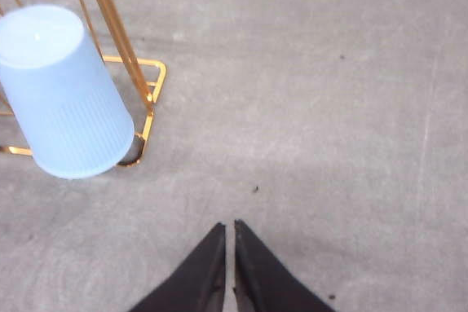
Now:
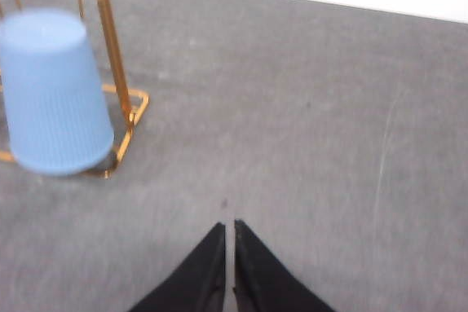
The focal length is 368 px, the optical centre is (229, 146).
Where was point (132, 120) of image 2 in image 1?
[151, 99]
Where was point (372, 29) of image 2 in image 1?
out of view
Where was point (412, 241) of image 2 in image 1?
[459, 217]
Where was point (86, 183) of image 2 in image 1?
[114, 176]
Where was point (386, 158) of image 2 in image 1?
[431, 118]
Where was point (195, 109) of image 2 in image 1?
[216, 77]
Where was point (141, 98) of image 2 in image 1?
[158, 69]
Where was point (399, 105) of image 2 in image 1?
[448, 47]
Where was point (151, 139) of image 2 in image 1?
[173, 119]
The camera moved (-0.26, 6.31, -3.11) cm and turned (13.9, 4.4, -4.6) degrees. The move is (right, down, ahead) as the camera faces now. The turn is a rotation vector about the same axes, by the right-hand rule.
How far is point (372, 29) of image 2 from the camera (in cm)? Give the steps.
Same point in image 1: out of view, so can't triangulate
Depth ≈ 58.9 cm
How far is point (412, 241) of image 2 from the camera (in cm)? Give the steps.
Same point in image 1: (459, 217)
Lens distortion: small
With the camera's turn undone = (459, 217) rotated by (-13.9, -4.4, 4.6) degrees = (429, 329)
Disparity in y = 329 − 241 = 88 px
Pixels from centre = 329 − 146 = 183 px
Depth = (focal length × move down − pixels from centre × move ahead) ÷ disparity = (368 × 6.31 − 183 × (-3.11)) ÷ 88 = (2322.08 − (-569.13)) ÷ 88 = 2891.21 ÷ 88 = 32.9 cm
